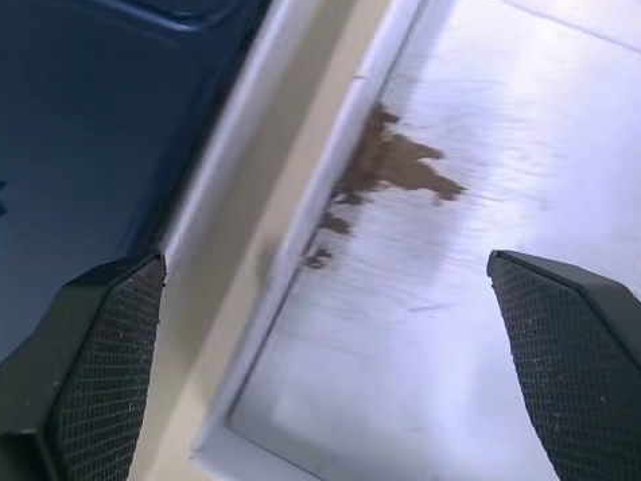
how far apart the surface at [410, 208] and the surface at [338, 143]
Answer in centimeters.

2.6 centimeters

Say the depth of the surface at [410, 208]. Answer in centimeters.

14.3 centimeters

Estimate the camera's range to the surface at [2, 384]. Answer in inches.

2.3 inches

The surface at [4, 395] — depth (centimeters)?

5.8 centimeters

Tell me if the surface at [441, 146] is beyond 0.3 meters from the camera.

Nope

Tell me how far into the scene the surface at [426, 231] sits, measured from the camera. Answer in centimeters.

14.2 centimeters

